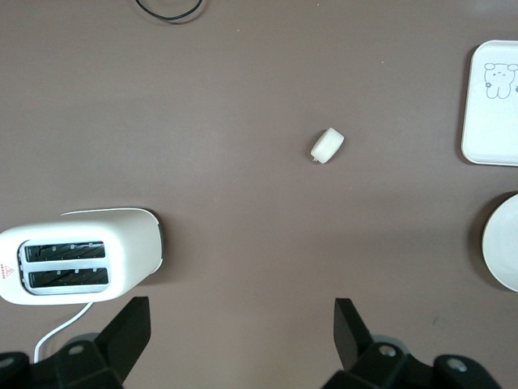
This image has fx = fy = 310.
<question>For someone standing opposite the camera and facing it, is the bun to their right or left of the cream two-slot toaster?</question>
<answer>left</answer>
<question>If a pointer landed on the bun when it was meant for the cream two-slot toaster, which direction would correct it, left or right?</question>
<answer>left</answer>
